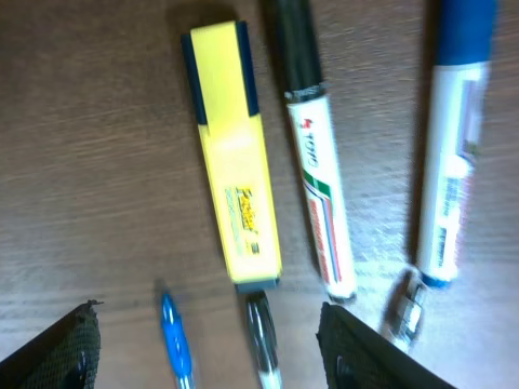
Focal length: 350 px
Where do I need to move, side to side and up and down, to be pointing at the yellow highlighter at pixel [216, 43]?
0.1 cm to the right; 6.8 cm up.
Tell me whether the blue pen at pixel [439, 242] sits left of the fingers. Answer yes or no.
No.
By how much should the gripper move forward to bring its tips level with the yellow highlighter at pixel [216, 43]?
Approximately 6.1 cm.
What's the distance to the blue pen at pixel [439, 242] from the camera position?
Approximately 15.2 cm.
